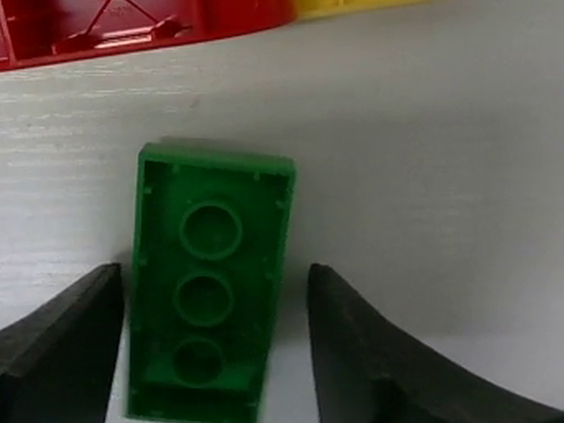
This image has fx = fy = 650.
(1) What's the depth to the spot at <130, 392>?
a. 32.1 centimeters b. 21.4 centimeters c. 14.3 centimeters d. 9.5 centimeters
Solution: c
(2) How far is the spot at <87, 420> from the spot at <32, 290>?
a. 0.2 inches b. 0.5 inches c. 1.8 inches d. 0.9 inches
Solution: c
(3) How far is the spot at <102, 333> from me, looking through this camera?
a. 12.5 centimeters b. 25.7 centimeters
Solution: a
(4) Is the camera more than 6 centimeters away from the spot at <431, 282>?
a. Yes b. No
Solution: a
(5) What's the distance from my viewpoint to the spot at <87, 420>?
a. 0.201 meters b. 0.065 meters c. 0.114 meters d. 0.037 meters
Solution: c
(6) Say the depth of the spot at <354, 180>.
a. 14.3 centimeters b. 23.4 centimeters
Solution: a
